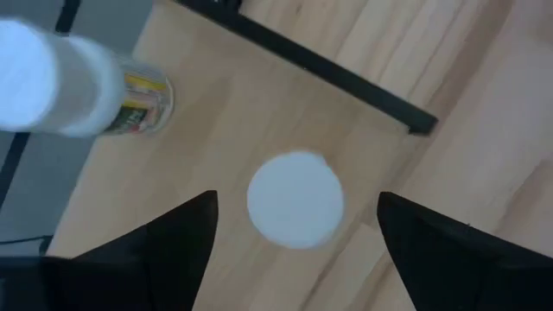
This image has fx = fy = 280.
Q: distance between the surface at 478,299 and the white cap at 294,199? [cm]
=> ~7.7 cm
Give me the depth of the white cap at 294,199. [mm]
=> ~128 mm
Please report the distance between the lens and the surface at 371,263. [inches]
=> ~13.6 in
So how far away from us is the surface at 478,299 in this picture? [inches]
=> ~2.5 in
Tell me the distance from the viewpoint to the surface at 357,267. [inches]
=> ~13.7 in
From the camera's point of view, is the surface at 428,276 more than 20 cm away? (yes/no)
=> No
